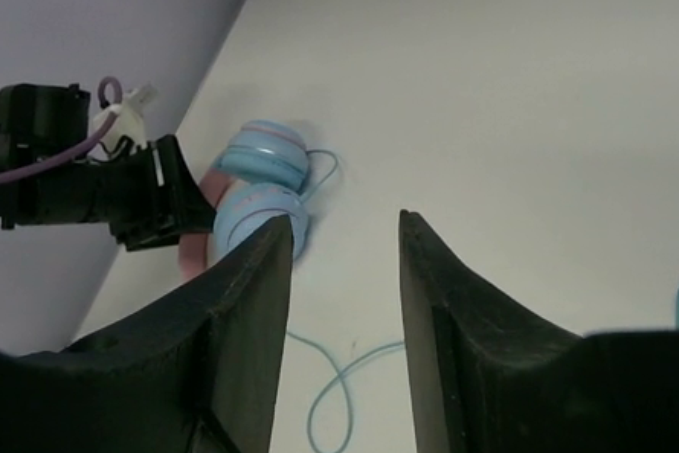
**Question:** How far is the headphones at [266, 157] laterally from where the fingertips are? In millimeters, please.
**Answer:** 88 mm to the left

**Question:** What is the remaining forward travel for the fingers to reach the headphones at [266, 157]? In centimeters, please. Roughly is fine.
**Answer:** 28 cm

